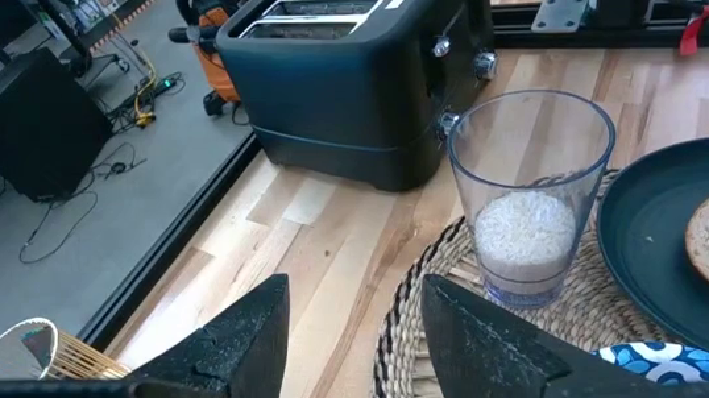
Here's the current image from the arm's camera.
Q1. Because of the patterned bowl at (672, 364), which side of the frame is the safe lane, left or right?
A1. Left

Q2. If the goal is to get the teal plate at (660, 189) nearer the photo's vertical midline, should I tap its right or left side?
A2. Right

